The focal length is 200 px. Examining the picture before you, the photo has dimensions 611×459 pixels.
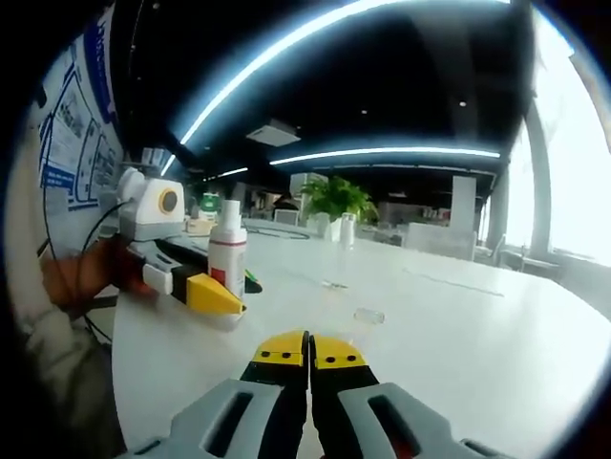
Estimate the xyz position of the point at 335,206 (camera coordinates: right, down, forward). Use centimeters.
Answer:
(10.0, -13.9, 92.6)

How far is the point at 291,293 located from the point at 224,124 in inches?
175.76

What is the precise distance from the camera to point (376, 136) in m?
3.41

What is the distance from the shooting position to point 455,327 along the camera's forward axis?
0.619 ft

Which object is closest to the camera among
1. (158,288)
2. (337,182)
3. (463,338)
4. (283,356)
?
(283,356)

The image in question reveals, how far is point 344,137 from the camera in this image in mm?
3714

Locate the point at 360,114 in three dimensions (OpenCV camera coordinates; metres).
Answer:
(0.764, -2.004, 2.847)

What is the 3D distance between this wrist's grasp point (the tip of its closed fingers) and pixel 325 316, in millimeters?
92

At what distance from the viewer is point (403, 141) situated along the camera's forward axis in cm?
332.0

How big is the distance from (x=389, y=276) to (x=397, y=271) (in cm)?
8.6

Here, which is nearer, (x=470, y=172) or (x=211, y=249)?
(x=211, y=249)

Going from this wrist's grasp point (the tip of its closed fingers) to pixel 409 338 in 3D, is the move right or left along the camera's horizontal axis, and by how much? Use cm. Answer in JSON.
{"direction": "right", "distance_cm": 8.7}

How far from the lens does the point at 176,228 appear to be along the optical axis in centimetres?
20.0

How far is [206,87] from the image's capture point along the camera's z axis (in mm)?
2249

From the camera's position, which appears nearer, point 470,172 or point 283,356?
point 283,356

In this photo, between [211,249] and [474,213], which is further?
[474,213]

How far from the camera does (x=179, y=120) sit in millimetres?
3129

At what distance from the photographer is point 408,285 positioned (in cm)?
36.9

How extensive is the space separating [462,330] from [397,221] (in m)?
5.14

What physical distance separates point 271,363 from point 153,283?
5.34 inches

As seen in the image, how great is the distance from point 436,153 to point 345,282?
14.180 ft

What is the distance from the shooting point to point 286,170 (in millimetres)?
5316

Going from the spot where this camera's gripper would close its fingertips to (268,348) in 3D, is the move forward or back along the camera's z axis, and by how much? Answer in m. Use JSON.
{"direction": "back", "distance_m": 0.047}

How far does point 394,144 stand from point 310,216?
342.6 cm

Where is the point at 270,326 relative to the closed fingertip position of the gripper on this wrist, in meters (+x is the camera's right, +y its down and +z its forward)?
(-0.053, 0.031, 0.050)

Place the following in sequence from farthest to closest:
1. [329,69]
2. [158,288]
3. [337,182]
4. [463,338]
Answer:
[329,69], [337,182], [463,338], [158,288]

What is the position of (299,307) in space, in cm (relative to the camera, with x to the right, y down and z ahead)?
(-1.7, 8.4, 22.9)
